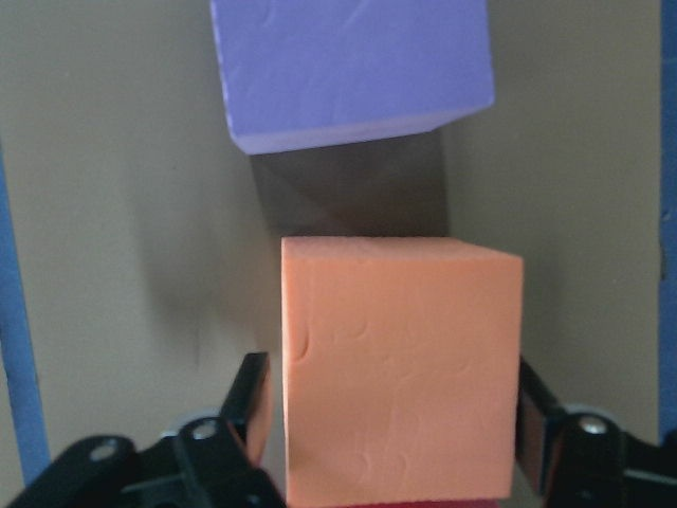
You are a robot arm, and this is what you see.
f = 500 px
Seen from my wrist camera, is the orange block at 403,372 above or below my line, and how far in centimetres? About 1.8 cm up.
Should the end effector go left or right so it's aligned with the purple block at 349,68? Left, that's it.
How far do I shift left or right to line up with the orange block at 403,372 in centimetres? 0.3 cm to the right to line up with the orange block at 403,372.
